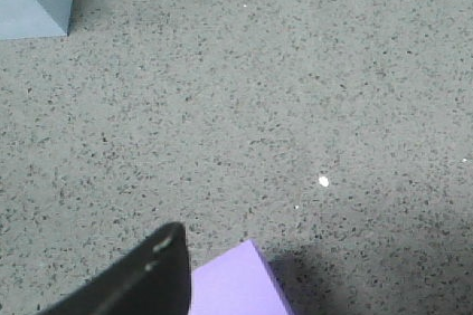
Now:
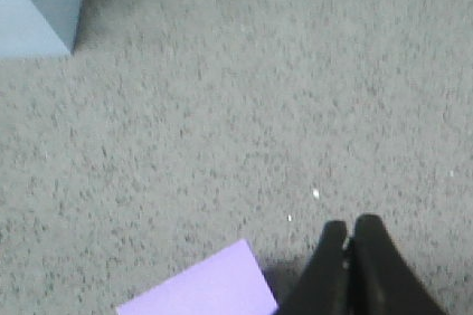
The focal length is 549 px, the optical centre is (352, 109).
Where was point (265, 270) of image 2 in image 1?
[272, 262]
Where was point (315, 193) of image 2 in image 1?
[323, 181]
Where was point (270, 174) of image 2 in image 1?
[275, 162]
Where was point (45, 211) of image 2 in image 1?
[45, 200]
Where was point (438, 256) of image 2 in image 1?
[450, 246]
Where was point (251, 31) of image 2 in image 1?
[254, 10]
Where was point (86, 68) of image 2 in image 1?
[83, 50]
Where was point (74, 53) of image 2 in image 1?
[69, 33]
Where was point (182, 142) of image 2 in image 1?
[185, 128]
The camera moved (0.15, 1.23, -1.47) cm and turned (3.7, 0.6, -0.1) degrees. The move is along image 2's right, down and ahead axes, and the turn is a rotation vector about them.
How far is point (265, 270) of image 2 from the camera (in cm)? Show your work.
Match in image 1: (272, 262)
Lens distortion: small
Corrected for the turn = (272, 262) rotated by (-3.7, -0.6, 0.1) degrees = (264, 301)
Parallax in y = 301 − 270 = 31 px
Pixels from centre = 301 − 109 = 192 px
Depth = (focal length × move down − pixels from centre × move ahead) / parallax = (549 × 1.23 − 192 × (-1.47)) / 31 = (675.27 − (-282.24)) / 31 = 957.51 / 31 = 30.9 cm
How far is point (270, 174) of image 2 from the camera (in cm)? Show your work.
Match in image 1: (275, 162)
Lens distortion: small
Corrected for the turn = (275, 162) rotated by (-3.7, -0.6, 0.1) degrees = (268, 198)
Parallax in y = 198 − 174 = 24 px
Pixels from centre = 198 − 109 = 89 px
Depth = (focal length × move down − pixels from centre × move ahead) / parallax = (549 × 1.23 − 89 × (-1.47)) / 24 = (675.27 − (-130.83)) / 24 = 806.1 / 24 = 33.6 cm
